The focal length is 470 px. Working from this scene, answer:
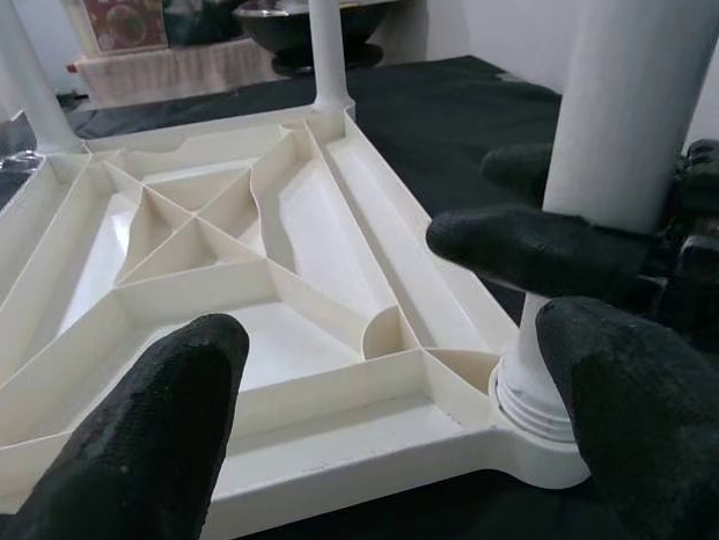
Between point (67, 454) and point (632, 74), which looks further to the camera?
point (632, 74)

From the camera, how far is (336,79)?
54.3cm

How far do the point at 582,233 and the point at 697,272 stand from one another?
3.1 centimetres

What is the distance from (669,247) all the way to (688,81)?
4.6 cm

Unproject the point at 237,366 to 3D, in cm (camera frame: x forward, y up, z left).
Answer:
(9.4, -1.9, 2.4)

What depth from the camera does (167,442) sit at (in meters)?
0.066

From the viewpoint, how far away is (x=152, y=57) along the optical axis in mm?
1179

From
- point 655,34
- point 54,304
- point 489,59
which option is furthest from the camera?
point 489,59

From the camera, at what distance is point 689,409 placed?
62 mm

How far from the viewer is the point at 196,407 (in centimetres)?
7.4

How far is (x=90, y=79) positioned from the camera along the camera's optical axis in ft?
3.871

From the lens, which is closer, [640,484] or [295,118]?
[640,484]

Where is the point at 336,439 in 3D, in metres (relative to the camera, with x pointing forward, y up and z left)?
(0.230, -0.083, 0.011)

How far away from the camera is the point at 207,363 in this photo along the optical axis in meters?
0.081

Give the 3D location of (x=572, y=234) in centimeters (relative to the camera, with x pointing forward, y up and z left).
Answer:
(14.0, 1.1, -6.5)

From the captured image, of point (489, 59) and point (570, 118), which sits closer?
point (570, 118)

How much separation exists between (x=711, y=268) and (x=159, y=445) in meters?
0.141

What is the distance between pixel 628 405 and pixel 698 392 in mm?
10

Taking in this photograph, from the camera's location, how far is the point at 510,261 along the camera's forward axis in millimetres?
147

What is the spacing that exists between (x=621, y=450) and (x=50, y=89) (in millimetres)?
618

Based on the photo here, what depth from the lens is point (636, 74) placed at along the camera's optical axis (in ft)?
0.415

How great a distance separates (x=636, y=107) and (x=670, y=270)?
4.7cm

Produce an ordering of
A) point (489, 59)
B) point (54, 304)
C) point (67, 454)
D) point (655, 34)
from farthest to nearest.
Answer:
point (489, 59) → point (54, 304) → point (655, 34) → point (67, 454)
